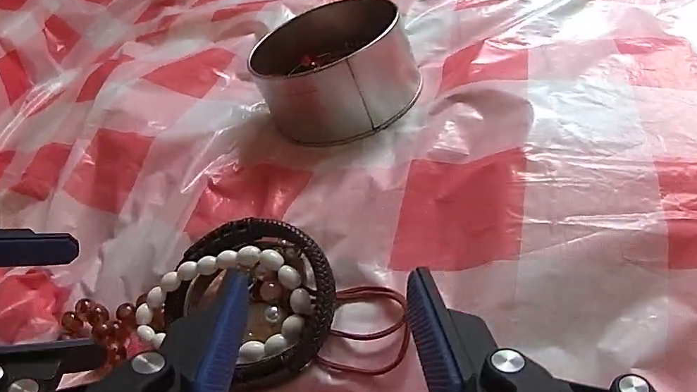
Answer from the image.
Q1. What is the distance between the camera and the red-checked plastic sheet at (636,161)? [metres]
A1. Approximately 0.149 metres

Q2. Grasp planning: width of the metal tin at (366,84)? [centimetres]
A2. Approximately 8.9 centimetres

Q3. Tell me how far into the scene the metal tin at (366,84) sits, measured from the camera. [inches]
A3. Approximately 9.0 inches

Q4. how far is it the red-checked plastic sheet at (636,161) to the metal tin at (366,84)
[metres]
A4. Approximately 0.141 metres

